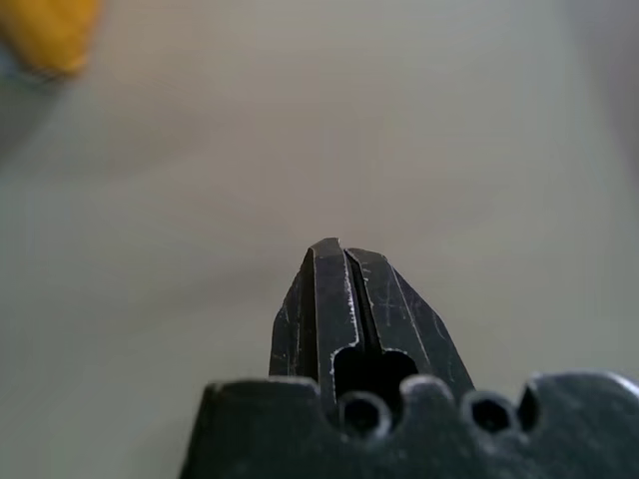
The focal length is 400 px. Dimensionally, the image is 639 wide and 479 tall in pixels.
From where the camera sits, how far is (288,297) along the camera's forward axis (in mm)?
75

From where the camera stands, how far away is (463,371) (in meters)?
0.06

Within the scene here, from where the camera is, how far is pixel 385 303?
6.9cm

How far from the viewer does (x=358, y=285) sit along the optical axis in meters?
0.07

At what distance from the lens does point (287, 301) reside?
0.07m

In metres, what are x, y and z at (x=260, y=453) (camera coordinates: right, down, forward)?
(-0.006, 0.023, 0.042)

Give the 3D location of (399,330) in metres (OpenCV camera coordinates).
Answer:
(0.014, 0.015, 0.064)

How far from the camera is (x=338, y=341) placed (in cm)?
6.1

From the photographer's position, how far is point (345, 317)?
65mm

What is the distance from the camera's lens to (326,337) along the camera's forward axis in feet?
0.20

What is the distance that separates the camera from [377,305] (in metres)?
0.07

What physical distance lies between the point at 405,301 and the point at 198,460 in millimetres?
42

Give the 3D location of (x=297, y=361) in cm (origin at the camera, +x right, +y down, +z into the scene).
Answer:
(-0.3, 1.9, 6.1)
